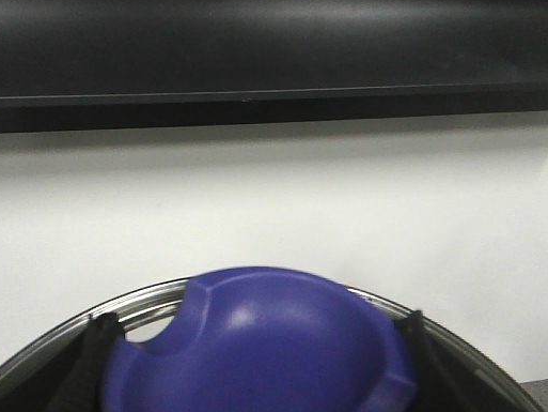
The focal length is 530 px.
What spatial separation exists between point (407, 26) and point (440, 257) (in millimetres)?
218

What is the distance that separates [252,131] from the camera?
0.423m

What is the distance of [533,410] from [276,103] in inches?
9.63

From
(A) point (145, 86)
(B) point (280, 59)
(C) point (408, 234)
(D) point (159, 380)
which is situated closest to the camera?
(D) point (159, 380)

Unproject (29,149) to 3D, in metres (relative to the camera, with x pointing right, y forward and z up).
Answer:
(-0.181, 0.386, 0.042)

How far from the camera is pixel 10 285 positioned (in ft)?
1.356

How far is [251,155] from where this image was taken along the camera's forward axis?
1.408 feet

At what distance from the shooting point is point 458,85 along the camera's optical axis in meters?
0.383

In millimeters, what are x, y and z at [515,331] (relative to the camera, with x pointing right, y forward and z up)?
(244, 546, -127)

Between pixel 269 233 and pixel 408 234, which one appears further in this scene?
pixel 408 234

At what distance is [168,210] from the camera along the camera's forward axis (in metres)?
0.426

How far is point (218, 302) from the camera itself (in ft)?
0.384

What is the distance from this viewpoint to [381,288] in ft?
1.630

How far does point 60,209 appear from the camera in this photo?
1.327 ft

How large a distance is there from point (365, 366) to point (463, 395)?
26mm

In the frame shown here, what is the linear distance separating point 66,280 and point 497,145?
1.272ft

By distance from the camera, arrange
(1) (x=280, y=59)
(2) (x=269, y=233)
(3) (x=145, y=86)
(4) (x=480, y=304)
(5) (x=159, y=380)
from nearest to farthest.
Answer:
(5) (x=159, y=380), (3) (x=145, y=86), (1) (x=280, y=59), (2) (x=269, y=233), (4) (x=480, y=304)

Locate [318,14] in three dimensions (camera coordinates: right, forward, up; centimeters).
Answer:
(3.2, 37.7, 13.6)

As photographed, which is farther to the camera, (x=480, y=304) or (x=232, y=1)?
(x=480, y=304)

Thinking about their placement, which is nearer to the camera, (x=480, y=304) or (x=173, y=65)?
(x=173, y=65)

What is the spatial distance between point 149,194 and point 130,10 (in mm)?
140

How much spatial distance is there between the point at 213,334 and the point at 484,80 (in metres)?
0.352

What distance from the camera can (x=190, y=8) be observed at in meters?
0.356
